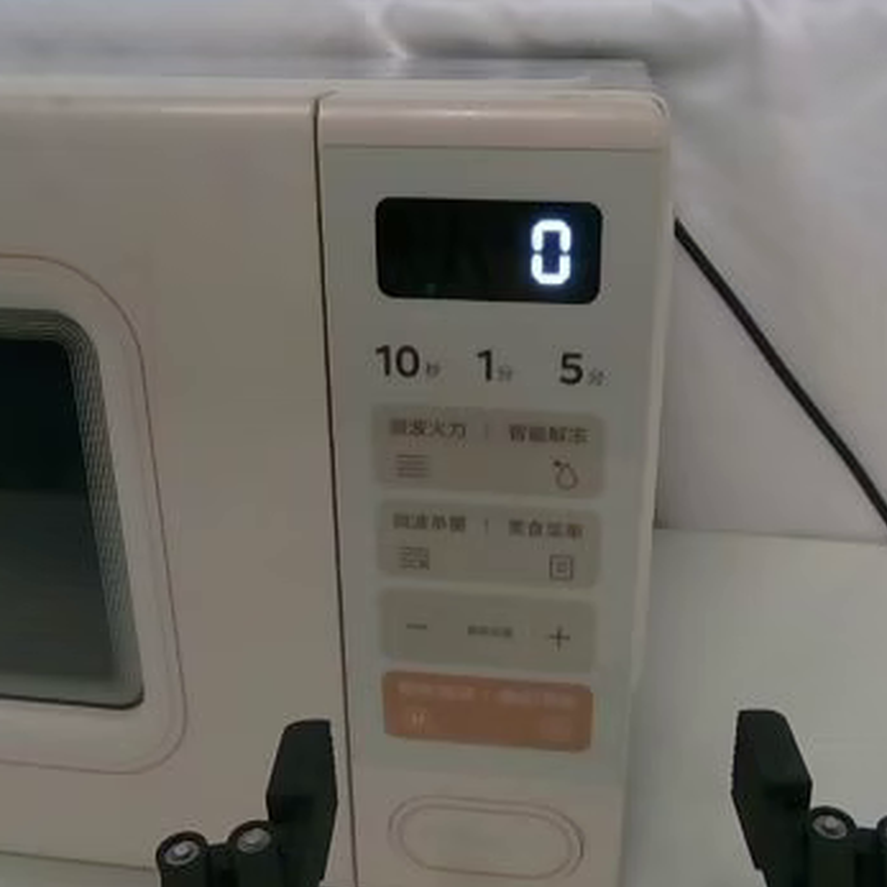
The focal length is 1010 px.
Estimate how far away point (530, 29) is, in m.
0.468
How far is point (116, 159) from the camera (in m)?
0.233
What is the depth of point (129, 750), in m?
0.302
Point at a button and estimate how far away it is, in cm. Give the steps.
Location: (446, 834)
Edges: (391, 829), (580, 846)
Size in pixels = sqrt((580 - 391)^2 + (846 - 829)^2) = 190 px
Physical size: about 5.5 cm
Distance from the camera = focal length * physical size / size in pixels = 1010 * 5.5 / 190 = 29.2 cm
